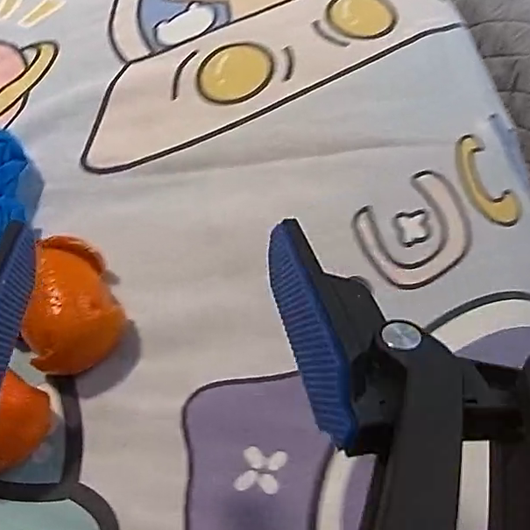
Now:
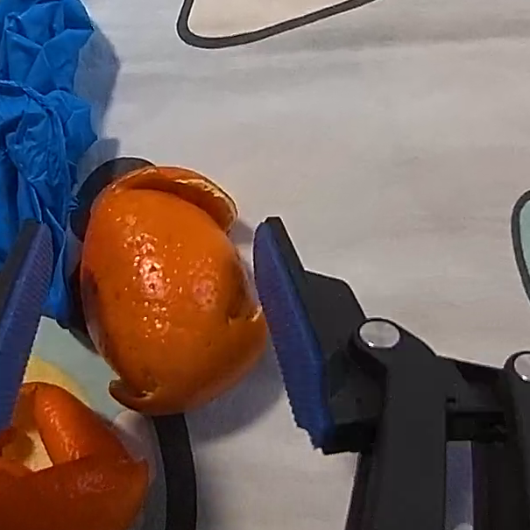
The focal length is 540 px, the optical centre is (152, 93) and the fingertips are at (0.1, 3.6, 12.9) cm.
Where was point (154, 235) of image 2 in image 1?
[55, 271]
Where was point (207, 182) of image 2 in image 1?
[89, 245]
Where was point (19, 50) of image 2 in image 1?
out of view
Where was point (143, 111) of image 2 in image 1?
[57, 212]
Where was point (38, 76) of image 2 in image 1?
out of view
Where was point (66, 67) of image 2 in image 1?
[10, 183]
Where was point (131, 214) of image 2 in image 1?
[44, 260]
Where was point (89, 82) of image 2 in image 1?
[25, 195]
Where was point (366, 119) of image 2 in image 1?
[188, 212]
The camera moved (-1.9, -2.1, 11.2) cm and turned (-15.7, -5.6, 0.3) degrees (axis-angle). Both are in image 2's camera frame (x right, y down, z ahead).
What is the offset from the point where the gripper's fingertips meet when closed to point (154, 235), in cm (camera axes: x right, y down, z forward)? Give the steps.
Same point in image 1: (55, 271)
Lens distortion: too large to triangulate
Estimated depth ≈ 12.4 cm
Right of the camera = (x - centre x) * depth / focal length = (154 - 152) * 12.4 / 540 = 0.0 cm
Down from the camera = (y - centre y) * depth / focal length = (235 - 93) * 12.4 / 540 = 3.3 cm
From the fingertips = (right, down, depth) - fingertips = (0.0, 3.3, 12.4) - (0.1, 3.6, 12.9) = (-0.1, -0.3, -0.5) cm
Is that point where the fingertips would close? yes
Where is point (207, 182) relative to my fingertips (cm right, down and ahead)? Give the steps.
Same point in image 1: (89, 245)
Lens distortion: too large to triangulate
Estimated depth ≈ 13.6 cm
Right of the camera = (x - centre x) * depth / focal length = (207 - 152) * 13.6 / 540 = 1.4 cm
Down from the camera = (y - centre y) * depth / focal length = (182 - 93) * 13.6 / 540 = 2.2 cm
From the fingertips = (right, down, depth) - fingertips = (1.4, 2.2, 13.6) - (0.1, 3.6, 12.9) = (1.3, -1.4, 0.7) cm
Is that point where the fingertips would close? maybe
